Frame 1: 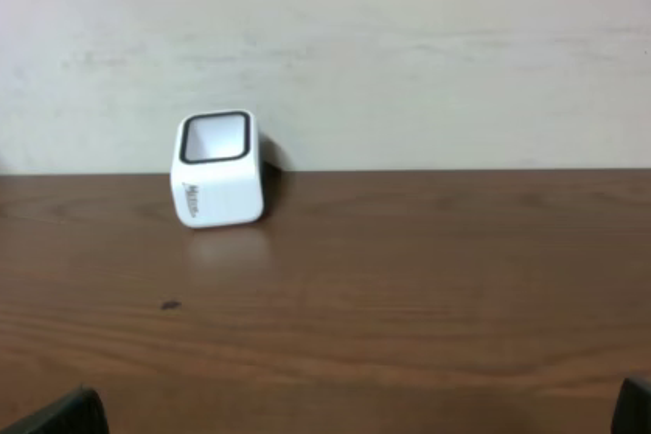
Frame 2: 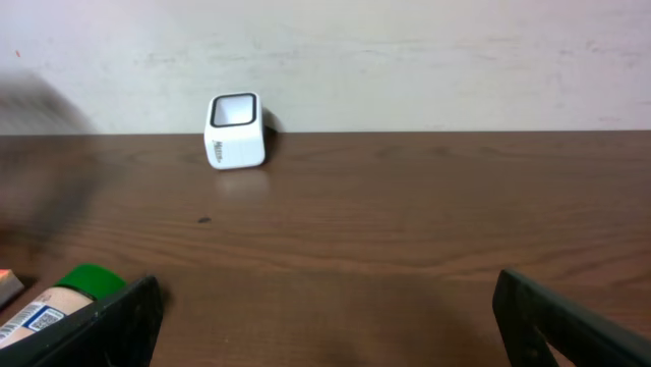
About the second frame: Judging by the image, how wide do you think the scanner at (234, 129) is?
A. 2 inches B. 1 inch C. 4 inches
C

